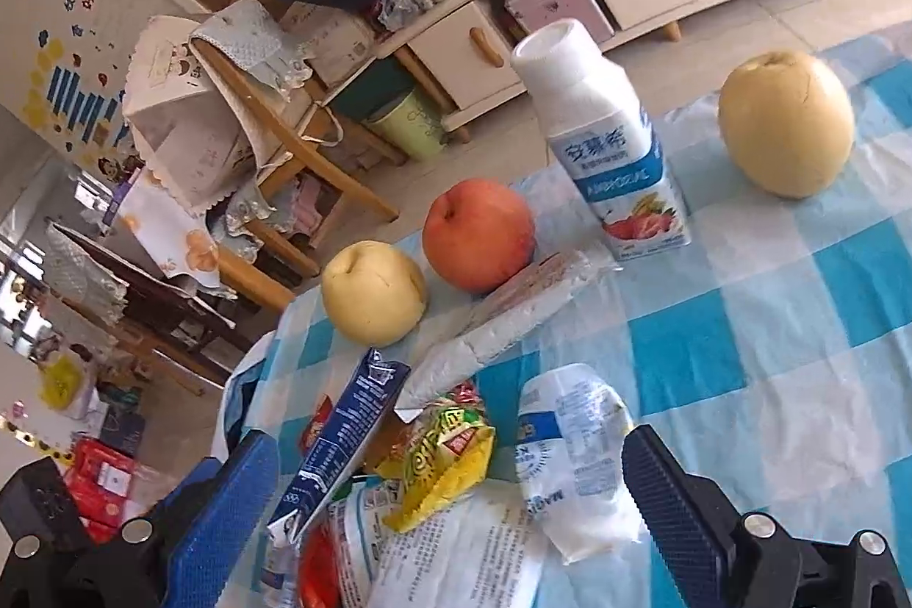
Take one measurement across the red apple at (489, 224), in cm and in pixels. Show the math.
Actual size ≈ 7.5 cm
Edge pixels: (432, 267), (524, 200)
Size in the image = √((524 − 432)² + (267 − 200)²) = 114 px
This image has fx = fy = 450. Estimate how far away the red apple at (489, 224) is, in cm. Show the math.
Depth = focal length × actual size / size in the image = 450 × 7.5 / 114 = 29.6 cm
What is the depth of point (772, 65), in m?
0.153
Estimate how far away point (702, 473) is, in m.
0.169
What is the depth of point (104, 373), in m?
2.678
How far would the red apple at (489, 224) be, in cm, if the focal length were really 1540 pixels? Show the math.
Depth = focal length × actual size / size in the image = 1540 × 7.5 / 114 = 101.3 cm
